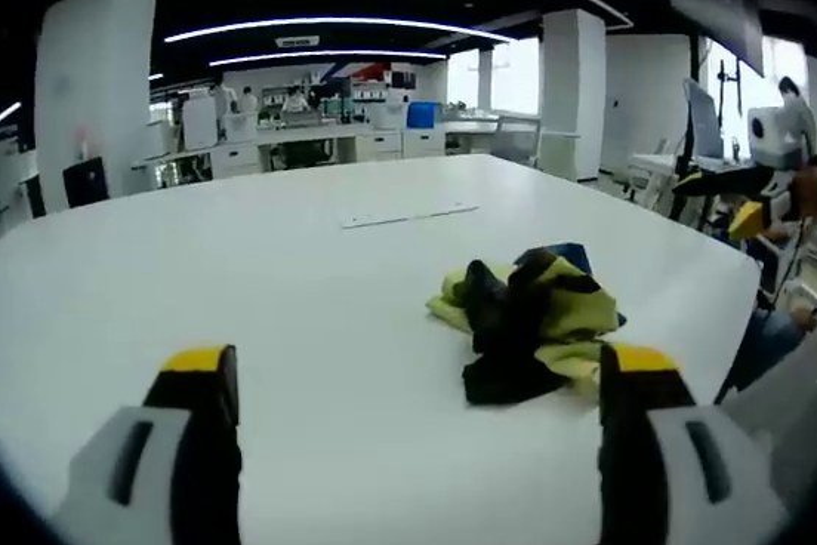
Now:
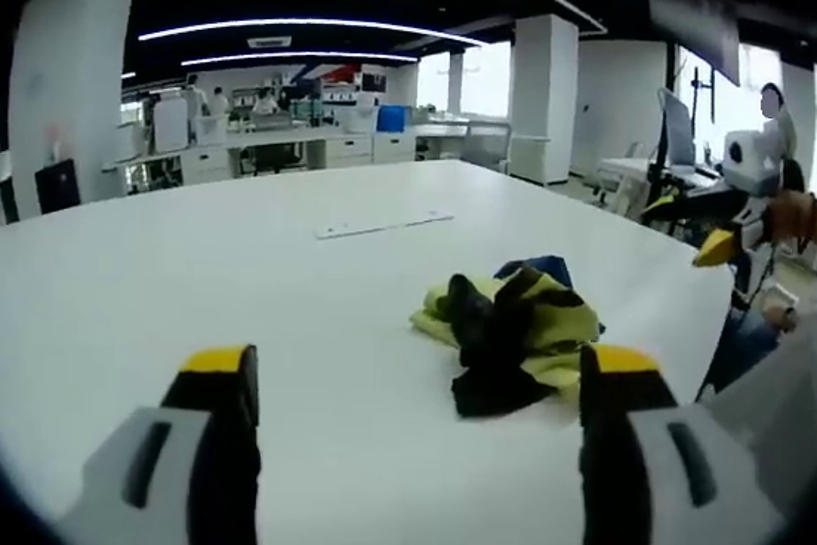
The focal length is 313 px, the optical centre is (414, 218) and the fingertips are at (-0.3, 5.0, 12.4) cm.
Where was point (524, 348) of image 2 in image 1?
[539, 336]
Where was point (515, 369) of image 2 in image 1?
[530, 357]
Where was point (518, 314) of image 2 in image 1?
[535, 300]
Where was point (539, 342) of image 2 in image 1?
[555, 330]
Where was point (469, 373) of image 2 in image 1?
[482, 360]
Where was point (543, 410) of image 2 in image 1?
[557, 401]
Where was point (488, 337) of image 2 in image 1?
[503, 324]
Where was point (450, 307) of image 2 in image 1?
[467, 293]
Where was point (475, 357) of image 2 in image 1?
[489, 343]
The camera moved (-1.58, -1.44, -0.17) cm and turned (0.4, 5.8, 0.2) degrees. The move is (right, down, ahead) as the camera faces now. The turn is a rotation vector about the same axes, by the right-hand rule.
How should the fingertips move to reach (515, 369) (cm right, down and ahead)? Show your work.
In image 1: (530, 357)
Lens distortion: large, but it has little effect on this depth
With the camera's turn undone = (530, 357) rotated by (-0.4, -5.8, -0.2) degrees = (496, 355)
Disparity in x = 496 - 515 = -19 px
Pixels from centre = 496 - 414 = 82 px
Depth = (focal length × move right - pixels from centre × move ahead) / disparity = (313 × (-1.58) - 82 × (-0.17)) / (-19) = (-494.54 - (-13.94)) / (-19) = -480.6 / (-19) = 25.3 cm
Right of the camera ≈ 9.3 cm
Down from the camera ≈ 13.8 cm
From the fingertips = (right, down, depth) - fingertips = (9.3, 13.8, 25.3) - (-0.3, 5.0, 12.4) = (9.6, 8.8, 12.9) cm
Between the fingers? no
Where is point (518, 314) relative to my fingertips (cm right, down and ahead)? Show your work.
In image 1: (535, 300)
Lens distortion: small
With the camera's turn undone = (535, 300) rotated by (-0.4, -5.8, -0.2) degrees = (500, 299)
Disparity in x = 500 - 518 = -18 px
Pixels from centre = 500 - 414 = 86 px
Depth = (focal length × move right - pixels from centre × move ahead) / disparity = (313 × (-1.58) - 86 × (-0.17)) / (-18) = (-494.54 - (-14.62)) / (-18) = -479.92 / (-18) = 26.7 cm
Right of the camera ≈ 9.6 cm
Down from the camera ≈ 8.8 cm
From the fingertips = (right, down, depth) - fingertips = (9.6, 8.8, 26.7) - (-0.3, 5.0, 12.4) = (9.9, 3.8, 14.3) cm
Between the fingers? no
